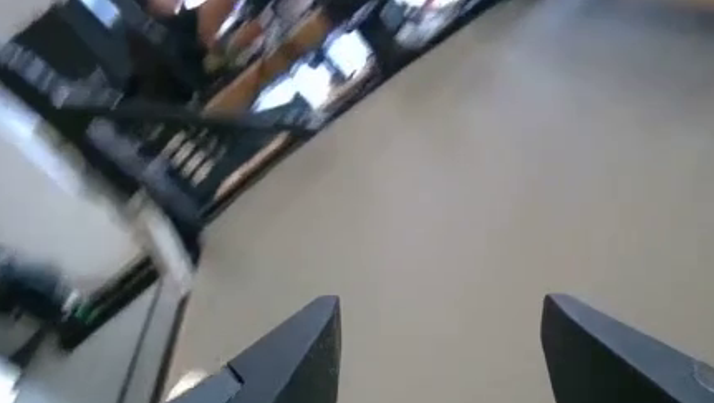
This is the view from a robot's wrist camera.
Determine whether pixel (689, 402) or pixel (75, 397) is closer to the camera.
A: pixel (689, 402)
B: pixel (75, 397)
A
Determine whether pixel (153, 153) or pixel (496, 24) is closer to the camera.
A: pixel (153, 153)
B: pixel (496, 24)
B
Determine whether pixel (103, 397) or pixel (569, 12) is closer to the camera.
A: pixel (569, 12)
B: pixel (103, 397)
A
